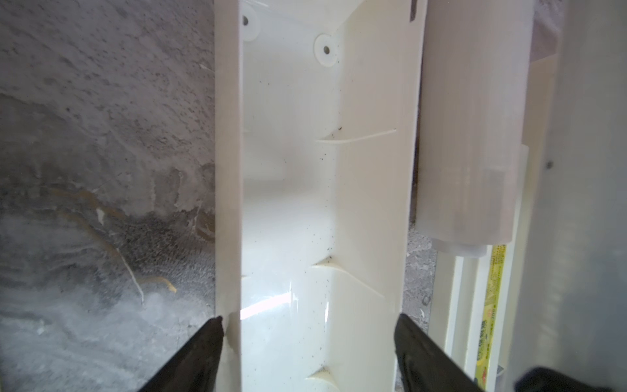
What is the depth value of the point at (106,330)?
1. 3.2 cm 2. 11.1 cm 3. 6.0 cm
2.
What is the depth value of the point at (502,123)?
1. 14.5 cm 2. 21.0 cm
1.
What is the depth value of the point at (79,269)?
1. 10.4 cm 2. 30.8 cm 3. 17.9 cm 4. 53.0 cm
1.
What is the depth value of the point at (433,361)?
1. 1.6 cm 2. 4.2 cm 3. 6.8 cm 4. 2.6 cm
3.
What is the depth value of the point at (259,146)?
1. 7.3 cm 2. 13.5 cm
2.
What is the depth value of the point at (178,210)?
1. 6.8 cm 2. 12.1 cm
2.
Is the point at (502,149) nearer than 36 cm to the camera or not?
1. Yes 2. No
1.
Estimate the real-world distance between the point at (79,269) and the point at (502,123).
1. 14.1 cm 2. 45.5 cm 3. 7.9 cm 4. 25.4 cm
4.
